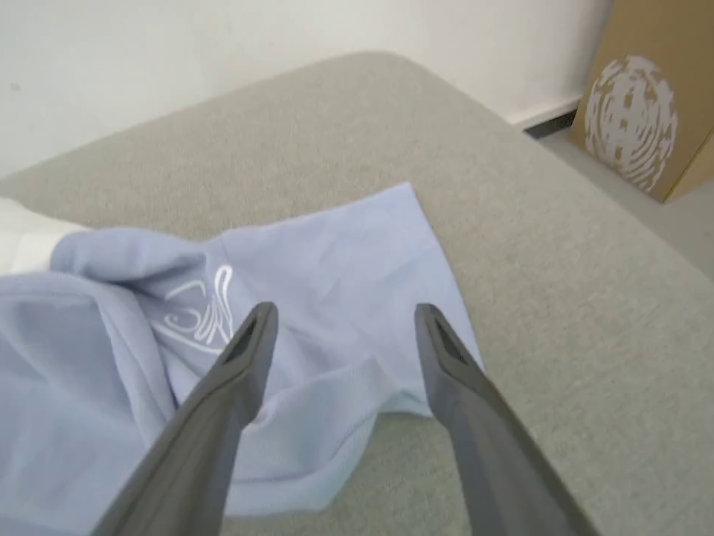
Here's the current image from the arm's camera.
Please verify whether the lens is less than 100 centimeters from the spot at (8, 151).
Yep
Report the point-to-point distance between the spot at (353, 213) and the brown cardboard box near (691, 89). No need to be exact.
64 centimeters
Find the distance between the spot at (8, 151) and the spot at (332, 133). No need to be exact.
47 centimeters
